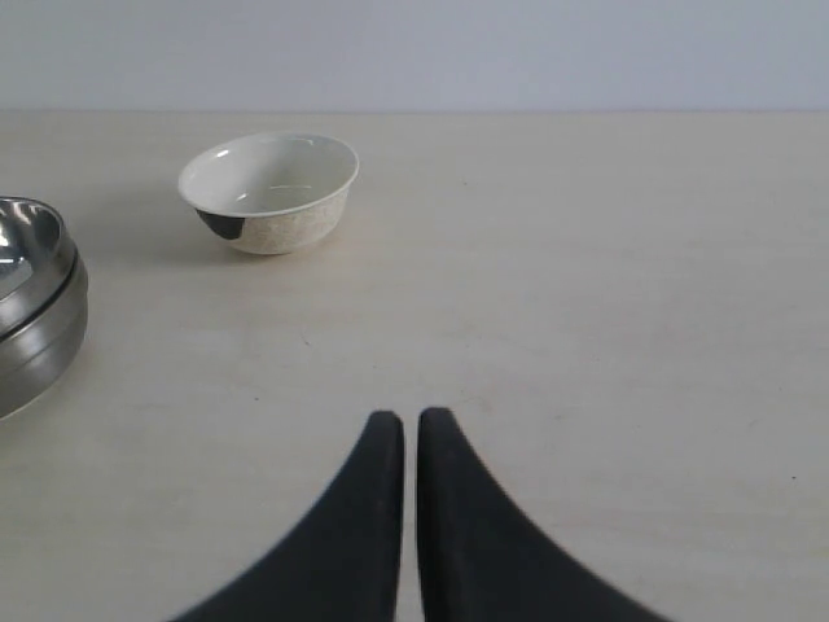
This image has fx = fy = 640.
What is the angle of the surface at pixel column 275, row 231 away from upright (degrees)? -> 21
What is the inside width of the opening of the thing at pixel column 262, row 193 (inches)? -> 4.4
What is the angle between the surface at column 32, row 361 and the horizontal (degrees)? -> 81
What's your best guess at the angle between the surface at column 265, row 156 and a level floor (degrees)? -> 69
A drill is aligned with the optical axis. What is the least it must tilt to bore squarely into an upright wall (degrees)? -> 40
